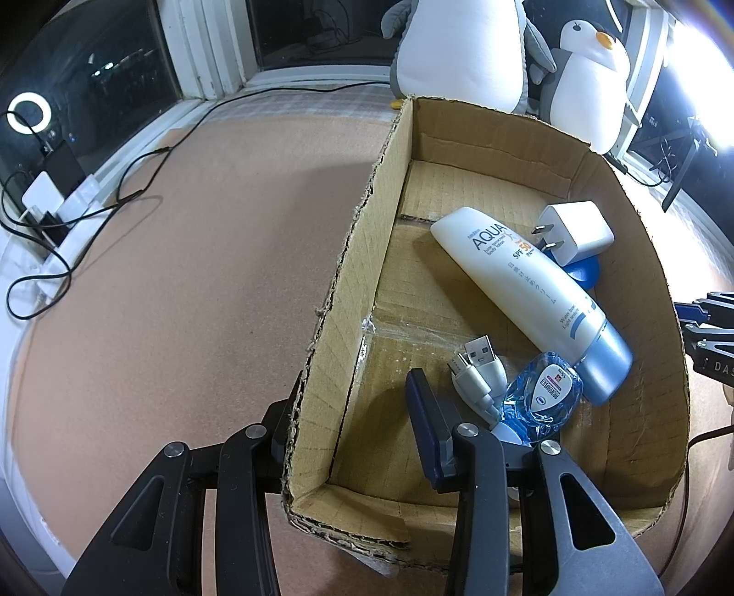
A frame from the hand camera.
Q1. The sunscreen tube seen at (528,294) is how far from the camera, in centimeters?
A1. 12cm

Q2. Which has the larger distance to the camera, the cardboard box seen at (349,257) or the white charger seen at (578,229)?
A2. the white charger

Q3. Estimate the distance that separates the small blue bottle seen at (546,394) and pixel (380,220). (Unit: centimeters)
A3. 11cm

